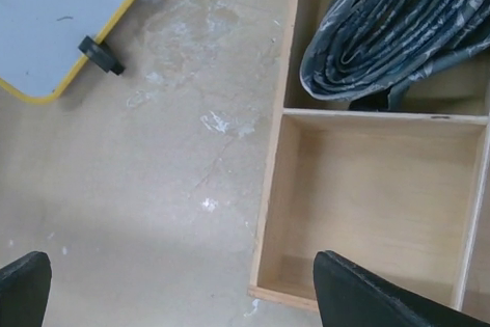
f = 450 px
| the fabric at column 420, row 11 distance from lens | 23.3 centimeters |
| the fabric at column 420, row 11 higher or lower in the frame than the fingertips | higher |
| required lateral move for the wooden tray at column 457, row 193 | right |
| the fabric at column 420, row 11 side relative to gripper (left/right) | right |
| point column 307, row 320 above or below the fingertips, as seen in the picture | below |
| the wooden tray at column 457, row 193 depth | 26.3 centimeters |
